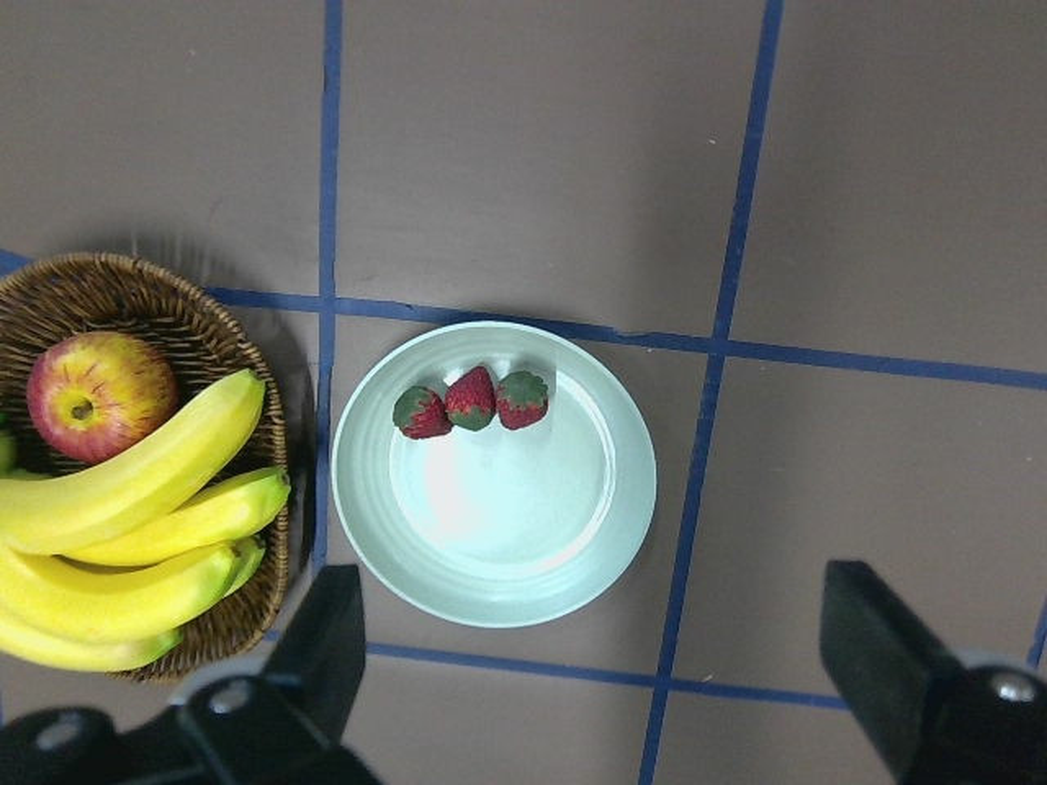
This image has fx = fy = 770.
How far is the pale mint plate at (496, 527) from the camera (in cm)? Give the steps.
Physical span ≈ 19.6 cm
Edges: (332, 475), (655, 475)
Apparent span = 655 - 332 = 323 px
Depth = focal length · physical span / apparent span = 770 · 19.6 / 323 = 46.7 cm
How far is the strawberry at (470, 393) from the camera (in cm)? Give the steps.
Physical span ≈ 3.5 cm
Edges: (470, 370), (470, 429)
Apparent span = 429 - 370 = 59 px
Depth = focal length · physical span / apparent span = 770 · 3.5 / 59 = 45.7 cm
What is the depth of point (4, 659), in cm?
54.4
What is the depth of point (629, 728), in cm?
53.2
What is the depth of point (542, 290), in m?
0.456
